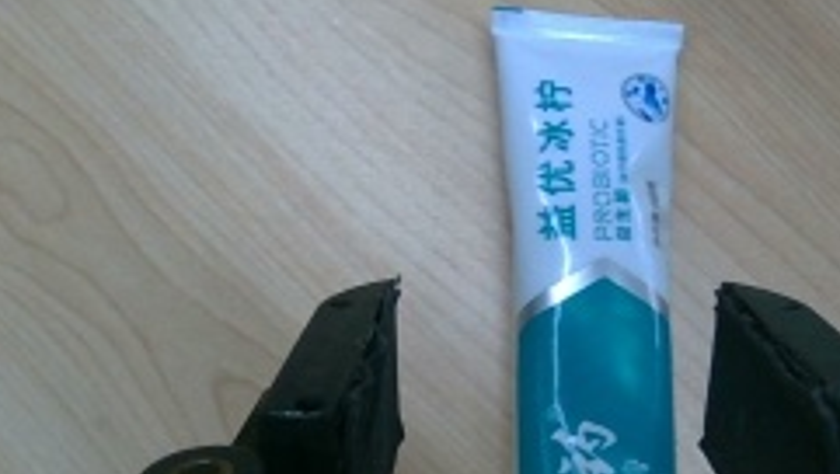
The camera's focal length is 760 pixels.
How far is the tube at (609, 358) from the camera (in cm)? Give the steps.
Actual span ≈ 3.2 cm
Opposite edges: (517, 358), (670, 358)
Span in pixels = 670 − 517 = 153 px
Distance = focal length × actual span ÷ span in pixels = 760 × 3.2 ÷ 153 = 15.9 cm
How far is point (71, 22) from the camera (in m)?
0.18
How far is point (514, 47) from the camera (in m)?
0.17
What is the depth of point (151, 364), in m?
0.17
